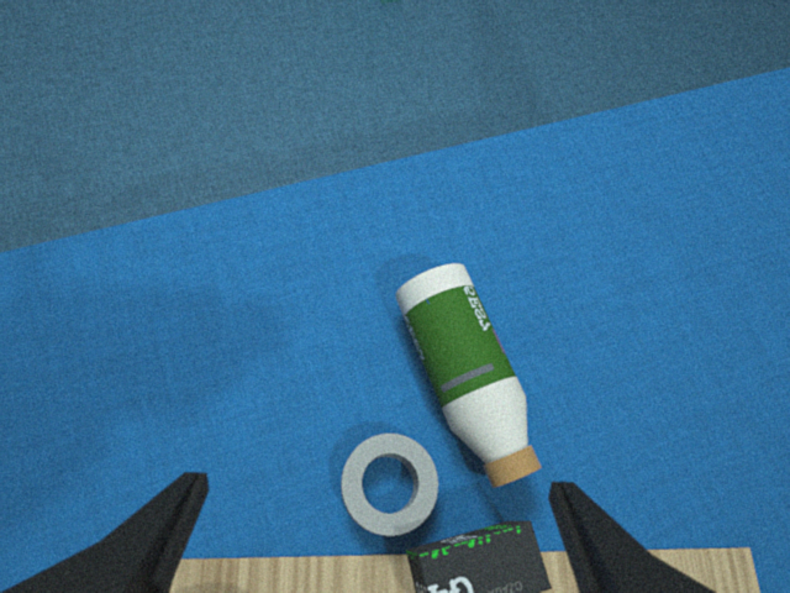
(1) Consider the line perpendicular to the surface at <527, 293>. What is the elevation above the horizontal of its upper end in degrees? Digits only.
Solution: 90
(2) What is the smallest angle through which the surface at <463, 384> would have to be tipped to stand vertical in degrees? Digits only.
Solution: 55
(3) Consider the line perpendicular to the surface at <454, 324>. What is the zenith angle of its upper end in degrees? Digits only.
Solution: 11
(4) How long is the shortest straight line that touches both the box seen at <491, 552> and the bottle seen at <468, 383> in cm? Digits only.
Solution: 2.0
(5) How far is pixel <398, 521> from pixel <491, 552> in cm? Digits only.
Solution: 5.2
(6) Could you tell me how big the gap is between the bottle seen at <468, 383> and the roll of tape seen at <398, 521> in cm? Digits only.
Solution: 1.9
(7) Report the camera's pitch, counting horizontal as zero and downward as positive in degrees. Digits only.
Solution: 67
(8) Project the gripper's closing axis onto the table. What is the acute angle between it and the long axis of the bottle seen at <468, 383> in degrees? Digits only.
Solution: 67
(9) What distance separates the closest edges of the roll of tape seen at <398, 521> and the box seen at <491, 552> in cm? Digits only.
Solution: 0.9
